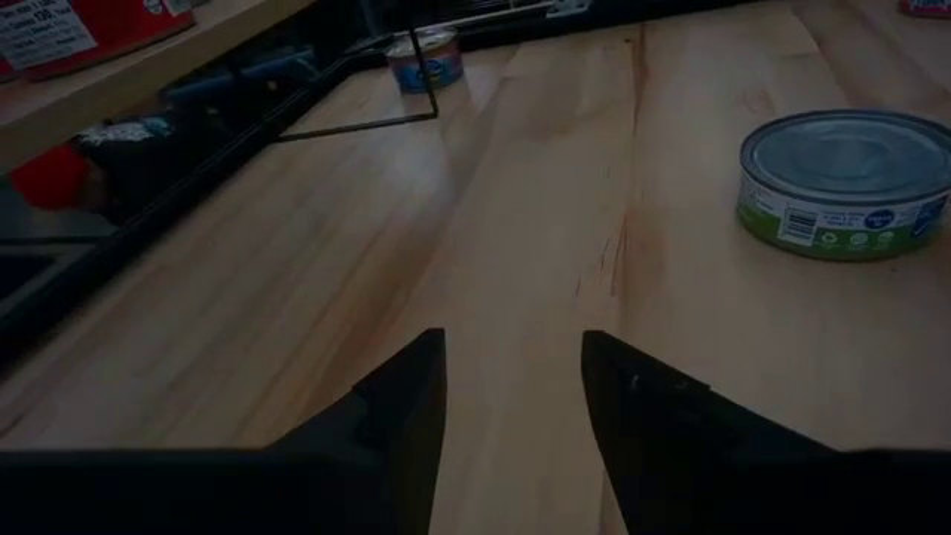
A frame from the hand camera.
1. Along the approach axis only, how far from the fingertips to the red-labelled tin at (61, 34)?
Approx. 4.9 inches.
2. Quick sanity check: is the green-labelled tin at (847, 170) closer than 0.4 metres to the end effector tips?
Yep.
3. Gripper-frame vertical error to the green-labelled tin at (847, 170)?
1.0 inches up.
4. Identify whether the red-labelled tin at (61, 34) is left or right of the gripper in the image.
Left.
